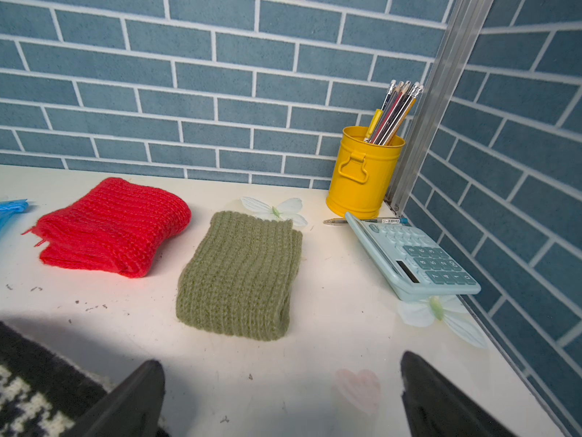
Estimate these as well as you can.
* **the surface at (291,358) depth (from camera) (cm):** 21.5
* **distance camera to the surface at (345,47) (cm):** 39.9
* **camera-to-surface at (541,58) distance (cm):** 30.7
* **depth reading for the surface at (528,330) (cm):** 29.6
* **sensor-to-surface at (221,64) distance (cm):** 38.6
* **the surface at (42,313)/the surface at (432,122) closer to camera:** surface at (42,313)
